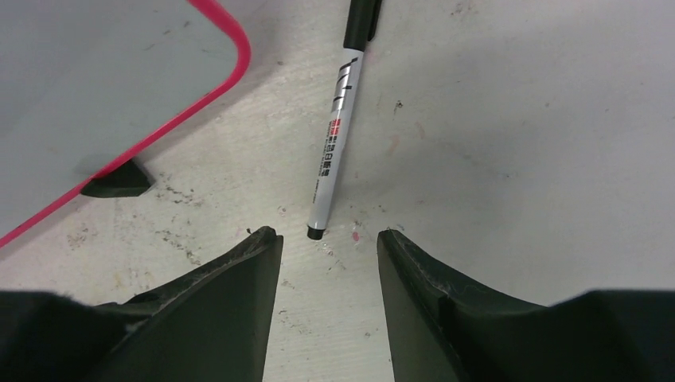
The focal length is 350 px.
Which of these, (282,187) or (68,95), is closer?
(68,95)

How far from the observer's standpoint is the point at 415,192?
0.618 feet

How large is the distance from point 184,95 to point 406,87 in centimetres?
10.6

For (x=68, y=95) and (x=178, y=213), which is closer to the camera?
(x=68, y=95)

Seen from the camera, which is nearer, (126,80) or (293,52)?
(126,80)

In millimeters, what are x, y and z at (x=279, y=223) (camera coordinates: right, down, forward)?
(-32, 19, 200)

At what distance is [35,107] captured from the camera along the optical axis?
12.6 cm

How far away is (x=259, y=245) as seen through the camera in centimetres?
11.3

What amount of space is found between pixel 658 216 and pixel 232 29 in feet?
0.753

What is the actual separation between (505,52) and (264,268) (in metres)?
0.149

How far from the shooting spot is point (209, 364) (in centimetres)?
6.6

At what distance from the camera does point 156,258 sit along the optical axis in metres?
0.214

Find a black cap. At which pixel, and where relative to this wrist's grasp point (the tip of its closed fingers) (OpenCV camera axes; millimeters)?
(360, 25), offset (15, -95, 12)

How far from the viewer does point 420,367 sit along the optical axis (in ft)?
0.257

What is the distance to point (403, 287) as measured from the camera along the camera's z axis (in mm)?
96

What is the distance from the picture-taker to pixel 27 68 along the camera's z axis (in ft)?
0.365

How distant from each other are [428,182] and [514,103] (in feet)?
0.189

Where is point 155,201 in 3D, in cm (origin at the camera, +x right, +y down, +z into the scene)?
(-10.6, 0.7, 20.3)
